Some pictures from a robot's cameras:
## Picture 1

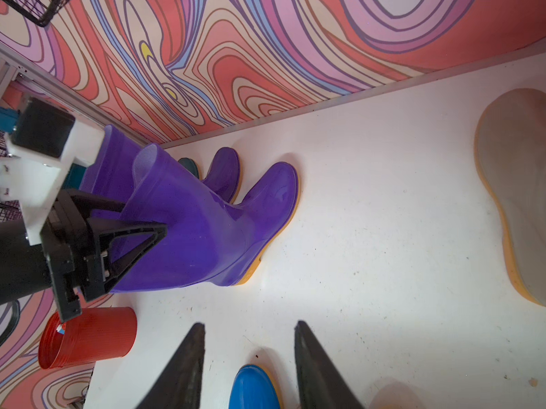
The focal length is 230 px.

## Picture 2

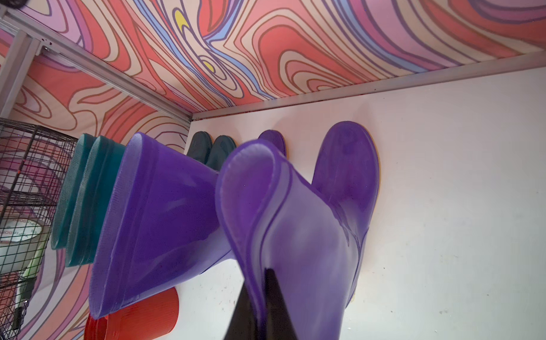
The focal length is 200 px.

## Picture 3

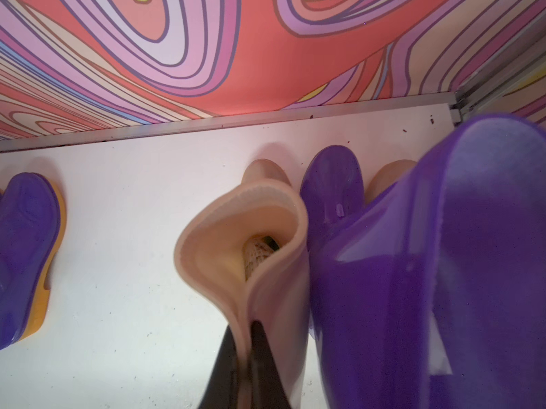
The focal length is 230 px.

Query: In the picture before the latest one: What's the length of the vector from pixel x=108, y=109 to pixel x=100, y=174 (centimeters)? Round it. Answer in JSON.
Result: {"estimate_cm": 34}
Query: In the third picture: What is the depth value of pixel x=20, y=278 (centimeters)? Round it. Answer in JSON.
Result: {"estimate_cm": 29}
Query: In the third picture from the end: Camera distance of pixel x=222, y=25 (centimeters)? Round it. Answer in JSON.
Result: {"estimate_cm": 39}
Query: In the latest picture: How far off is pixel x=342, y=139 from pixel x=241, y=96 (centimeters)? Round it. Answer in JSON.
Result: {"estimate_cm": 18}
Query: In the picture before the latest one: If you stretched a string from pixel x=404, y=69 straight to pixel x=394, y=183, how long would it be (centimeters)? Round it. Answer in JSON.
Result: {"estimate_cm": 19}
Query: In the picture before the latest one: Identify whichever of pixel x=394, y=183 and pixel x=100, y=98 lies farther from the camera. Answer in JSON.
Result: {"estimate": "pixel x=100, y=98"}
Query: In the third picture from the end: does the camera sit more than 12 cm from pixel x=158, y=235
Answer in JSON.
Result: {"estimate": true}
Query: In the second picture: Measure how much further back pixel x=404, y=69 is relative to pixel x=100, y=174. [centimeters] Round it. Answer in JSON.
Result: {"estimate_cm": 8}
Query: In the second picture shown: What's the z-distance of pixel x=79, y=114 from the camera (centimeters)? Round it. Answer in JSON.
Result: {"estimate_cm": 46}
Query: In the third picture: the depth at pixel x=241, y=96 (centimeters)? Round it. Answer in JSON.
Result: {"estimate_cm": 37}
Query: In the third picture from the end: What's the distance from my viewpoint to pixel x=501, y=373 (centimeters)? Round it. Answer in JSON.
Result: {"estimate_cm": 27}
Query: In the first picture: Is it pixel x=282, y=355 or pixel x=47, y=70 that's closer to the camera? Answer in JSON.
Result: {"estimate": "pixel x=282, y=355"}
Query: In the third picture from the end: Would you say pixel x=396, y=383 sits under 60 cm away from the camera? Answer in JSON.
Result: {"estimate": true}
